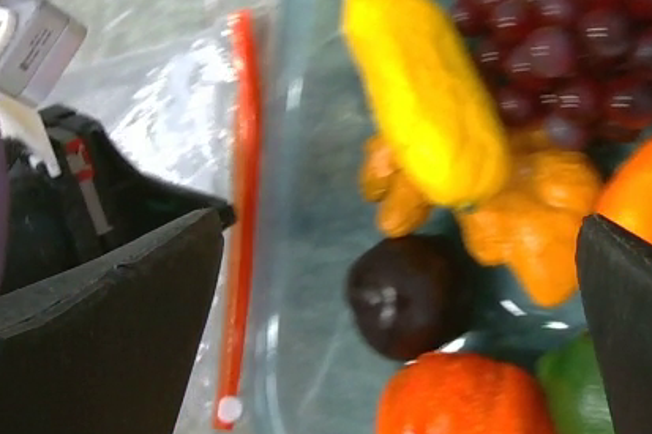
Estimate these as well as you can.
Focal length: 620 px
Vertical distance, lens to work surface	12 inches
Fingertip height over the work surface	7 inches
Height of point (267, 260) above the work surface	0 inches
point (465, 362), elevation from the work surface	2 inches
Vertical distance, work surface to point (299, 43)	0 inches
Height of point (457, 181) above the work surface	3 inches
